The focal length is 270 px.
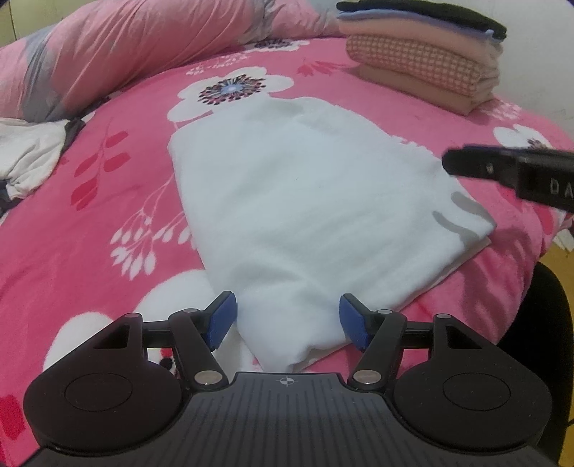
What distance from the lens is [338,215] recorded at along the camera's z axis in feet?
0.604

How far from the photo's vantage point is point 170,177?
27.4 centimetres

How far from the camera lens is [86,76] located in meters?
0.416

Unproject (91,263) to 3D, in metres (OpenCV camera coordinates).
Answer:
(-0.182, 0.024, 0.201)

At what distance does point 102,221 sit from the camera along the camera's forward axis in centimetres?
23.8

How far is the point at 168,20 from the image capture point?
0.443 meters

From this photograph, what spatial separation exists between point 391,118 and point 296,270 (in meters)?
0.284

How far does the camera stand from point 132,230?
225mm

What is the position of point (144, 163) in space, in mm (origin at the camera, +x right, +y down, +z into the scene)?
(-185, -96, 305)

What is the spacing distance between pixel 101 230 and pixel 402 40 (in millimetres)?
529

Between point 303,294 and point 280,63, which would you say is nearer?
point 303,294

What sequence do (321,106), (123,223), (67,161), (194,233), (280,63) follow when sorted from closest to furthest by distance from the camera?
(194,233) → (123,223) → (321,106) → (67,161) → (280,63)

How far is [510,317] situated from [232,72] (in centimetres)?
62.8

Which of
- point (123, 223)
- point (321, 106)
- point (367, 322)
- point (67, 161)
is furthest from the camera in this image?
point (67, 161)

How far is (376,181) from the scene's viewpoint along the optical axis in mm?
204

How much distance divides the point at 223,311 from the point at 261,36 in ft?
2.853

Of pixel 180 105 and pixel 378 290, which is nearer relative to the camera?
pixel 378 290

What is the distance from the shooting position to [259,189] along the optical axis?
8.22 inches

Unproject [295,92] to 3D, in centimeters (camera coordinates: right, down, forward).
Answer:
(1.3, -24.5, 41.1)

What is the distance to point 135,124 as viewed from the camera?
1.284 ft

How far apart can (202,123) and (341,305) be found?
0.244m

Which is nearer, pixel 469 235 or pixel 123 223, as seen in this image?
pixel 469 235

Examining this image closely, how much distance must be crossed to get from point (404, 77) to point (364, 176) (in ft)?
1.140
